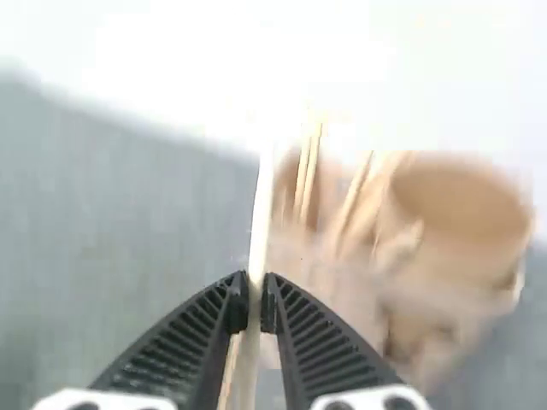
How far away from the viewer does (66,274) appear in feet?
1.225

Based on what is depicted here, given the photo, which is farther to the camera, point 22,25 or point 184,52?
point 22,25

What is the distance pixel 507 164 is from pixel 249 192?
0.283 m

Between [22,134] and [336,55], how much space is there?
1.383 ft

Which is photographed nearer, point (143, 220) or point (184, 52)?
point (143, 220)

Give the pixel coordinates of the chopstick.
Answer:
(259,213)

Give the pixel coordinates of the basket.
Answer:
(342, 255)

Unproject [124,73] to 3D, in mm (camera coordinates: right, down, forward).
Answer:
(-217, -183, 536)

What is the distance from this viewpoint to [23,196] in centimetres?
44.0

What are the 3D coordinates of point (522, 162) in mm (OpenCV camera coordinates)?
(253, -45, 405)

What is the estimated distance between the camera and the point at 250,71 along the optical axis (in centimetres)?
45.8

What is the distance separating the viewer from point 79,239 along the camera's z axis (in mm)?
402

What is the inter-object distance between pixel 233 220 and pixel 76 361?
0.632 ft

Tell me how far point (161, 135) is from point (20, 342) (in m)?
0.293

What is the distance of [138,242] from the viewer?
1.315ft

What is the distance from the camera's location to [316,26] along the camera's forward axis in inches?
15.50

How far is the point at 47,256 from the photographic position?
0.387m

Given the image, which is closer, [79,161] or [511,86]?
[511,86]

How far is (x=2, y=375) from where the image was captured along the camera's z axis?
1.013ft
